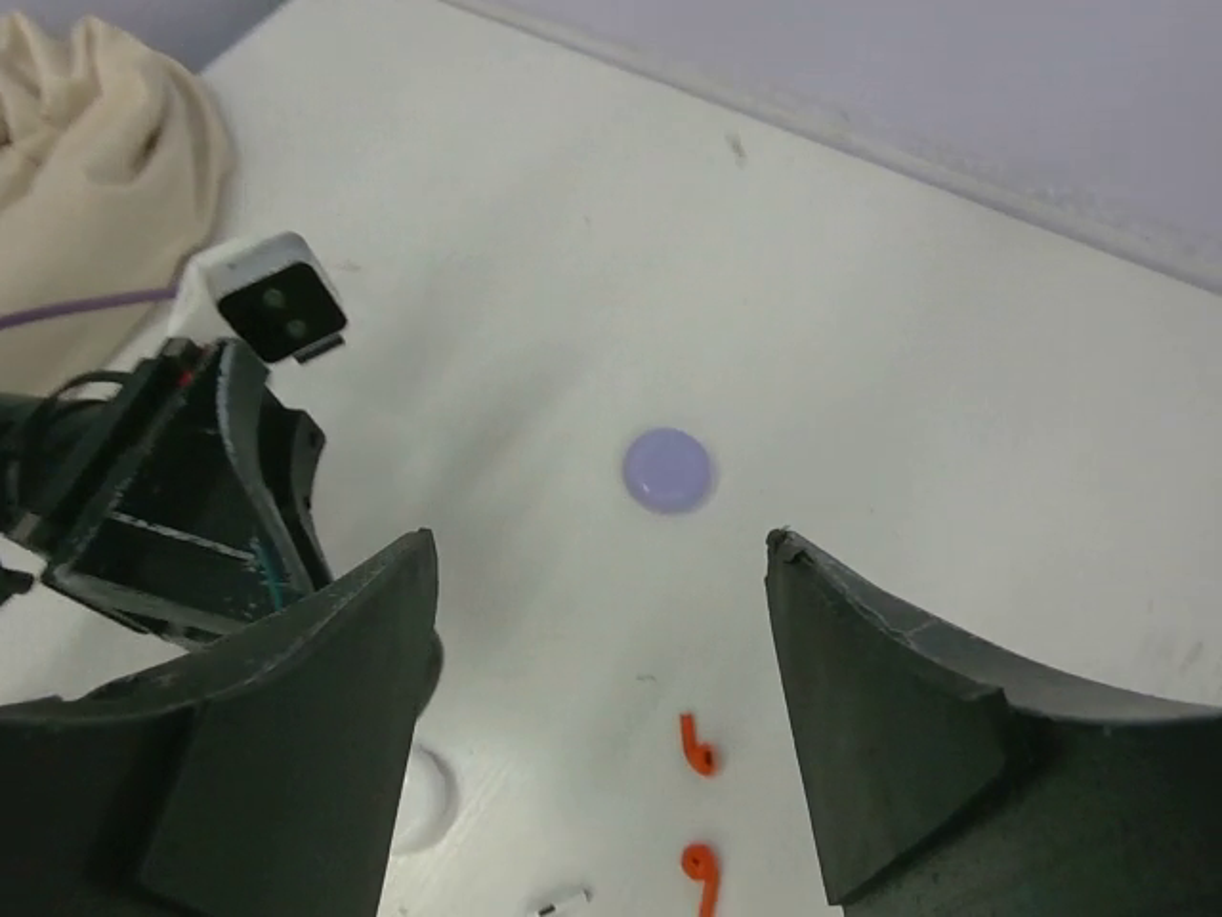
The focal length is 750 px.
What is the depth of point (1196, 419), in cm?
42.6
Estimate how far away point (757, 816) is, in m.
0.356
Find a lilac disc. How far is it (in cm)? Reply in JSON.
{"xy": [669, 467], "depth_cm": 42.0}
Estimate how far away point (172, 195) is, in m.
0.513
